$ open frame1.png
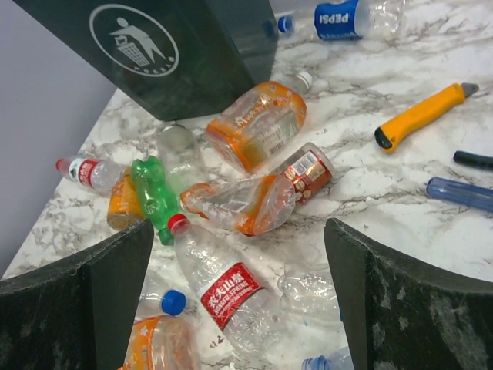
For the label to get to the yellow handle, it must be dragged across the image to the right.
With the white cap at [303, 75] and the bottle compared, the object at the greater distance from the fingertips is the white cap.
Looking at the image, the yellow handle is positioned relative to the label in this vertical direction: up.
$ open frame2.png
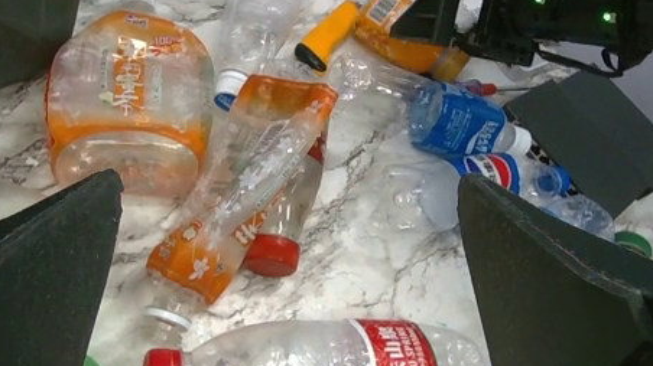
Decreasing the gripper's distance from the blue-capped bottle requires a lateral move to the right.
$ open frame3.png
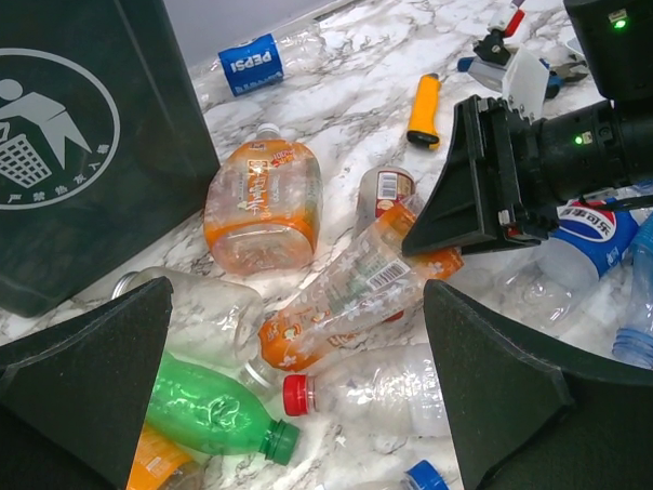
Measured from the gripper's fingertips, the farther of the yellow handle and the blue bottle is the yellow handle.
